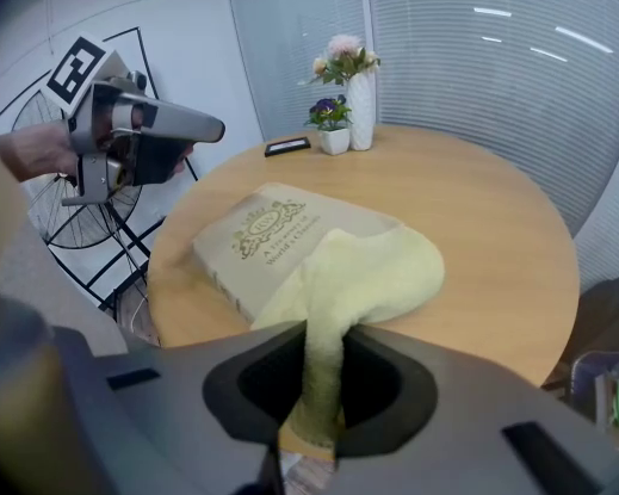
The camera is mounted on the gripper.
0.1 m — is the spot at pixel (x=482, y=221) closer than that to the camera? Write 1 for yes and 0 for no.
0
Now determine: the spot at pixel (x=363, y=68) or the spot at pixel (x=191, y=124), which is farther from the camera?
spot at pixel (x=363, y=68)
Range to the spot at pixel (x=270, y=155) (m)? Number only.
0.528
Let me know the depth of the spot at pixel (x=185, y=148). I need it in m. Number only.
0.158
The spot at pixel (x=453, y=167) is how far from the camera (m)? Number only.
0.309
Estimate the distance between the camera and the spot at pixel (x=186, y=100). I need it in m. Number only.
0.959
